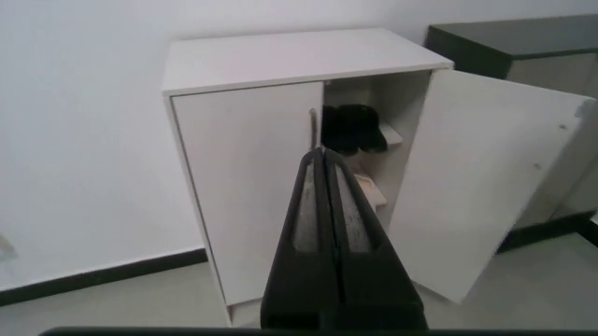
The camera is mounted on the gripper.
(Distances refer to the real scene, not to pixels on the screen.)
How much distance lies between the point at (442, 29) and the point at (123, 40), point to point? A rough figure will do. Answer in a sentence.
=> The point at (442, 29) and the point at (123, 40) are 62 cm apart.
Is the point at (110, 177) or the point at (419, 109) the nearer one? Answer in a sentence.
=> Between the point at (110, 177) and the point at (419, 109), the one more in the foreground is the point at (419, 109).
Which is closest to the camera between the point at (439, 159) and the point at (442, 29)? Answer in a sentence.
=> In this photo, of the point at (439, 159) and the point at (442, 29), the one closer to the camera is the point at (439, 159).
